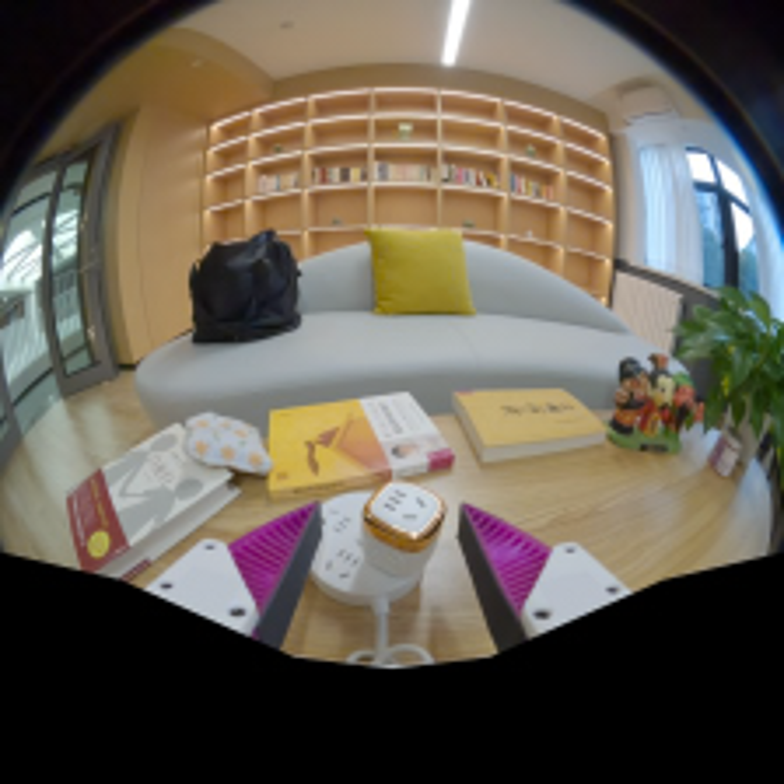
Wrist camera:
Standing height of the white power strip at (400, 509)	8.9 centimetres
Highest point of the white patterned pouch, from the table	6.8 centimetres
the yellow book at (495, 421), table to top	2.6 centimetres
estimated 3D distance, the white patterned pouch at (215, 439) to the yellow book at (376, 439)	17.8 centimetres
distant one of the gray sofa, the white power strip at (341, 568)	the gray sofa
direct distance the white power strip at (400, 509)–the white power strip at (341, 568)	7.3 centimetres
